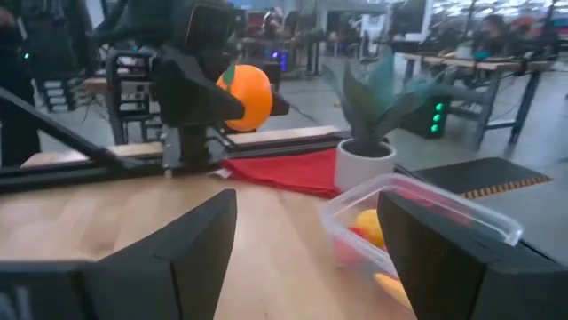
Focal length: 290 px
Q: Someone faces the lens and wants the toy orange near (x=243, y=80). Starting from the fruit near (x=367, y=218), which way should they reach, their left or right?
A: right
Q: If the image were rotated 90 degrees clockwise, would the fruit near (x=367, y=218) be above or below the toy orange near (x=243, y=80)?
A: below
